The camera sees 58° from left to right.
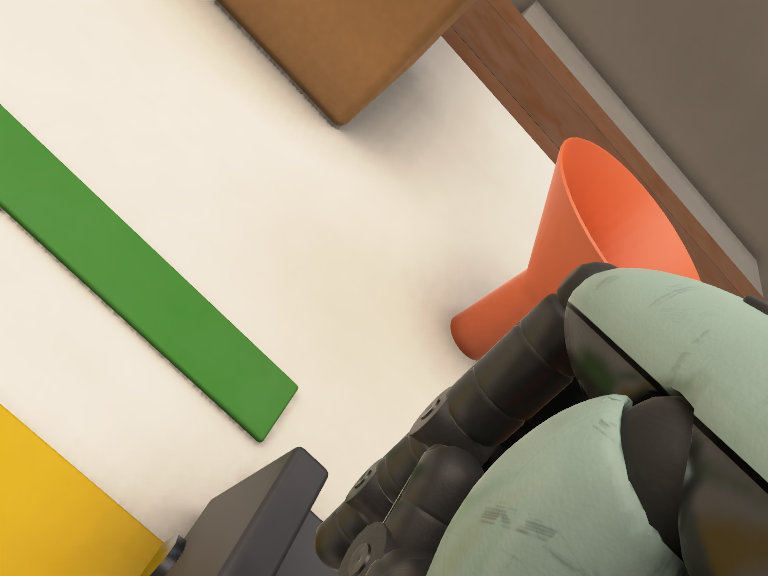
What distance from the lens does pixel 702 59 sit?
1.626 meters

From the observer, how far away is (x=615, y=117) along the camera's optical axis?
5.312 ft

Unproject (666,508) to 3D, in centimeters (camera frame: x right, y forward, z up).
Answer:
(2.9, 7.1, -2.3)

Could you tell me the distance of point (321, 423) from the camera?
25.9cm

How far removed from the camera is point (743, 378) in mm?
70

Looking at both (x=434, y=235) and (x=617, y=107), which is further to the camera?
(x=617, y=107)

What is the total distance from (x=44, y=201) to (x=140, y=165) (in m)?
0.047

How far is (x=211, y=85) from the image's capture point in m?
0.317

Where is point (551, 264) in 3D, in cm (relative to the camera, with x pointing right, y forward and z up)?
(7.0, 28.7, 1.0)

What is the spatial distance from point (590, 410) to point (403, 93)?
15.29 inches

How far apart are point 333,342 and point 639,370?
0.208 metres

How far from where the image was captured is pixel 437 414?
13.0 centimetres

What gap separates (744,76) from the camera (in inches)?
63.61

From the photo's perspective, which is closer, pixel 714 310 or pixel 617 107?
pixel 714 310

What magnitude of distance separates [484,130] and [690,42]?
137.1 centimetres

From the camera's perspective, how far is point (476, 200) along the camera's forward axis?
435 millimetres

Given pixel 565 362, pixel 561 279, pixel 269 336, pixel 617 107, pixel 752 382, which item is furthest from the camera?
pixel 617 107

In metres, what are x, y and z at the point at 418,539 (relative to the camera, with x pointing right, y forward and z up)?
(0.006, 0.113, -0.041)

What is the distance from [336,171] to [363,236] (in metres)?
0.039

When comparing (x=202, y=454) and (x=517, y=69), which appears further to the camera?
(x=517, y=69)

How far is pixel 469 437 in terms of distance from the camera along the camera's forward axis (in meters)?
0.129

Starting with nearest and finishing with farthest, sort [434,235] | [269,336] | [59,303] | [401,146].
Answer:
1. [59,303]
2. [269,336]
3. [434,235]
4. [401,146]
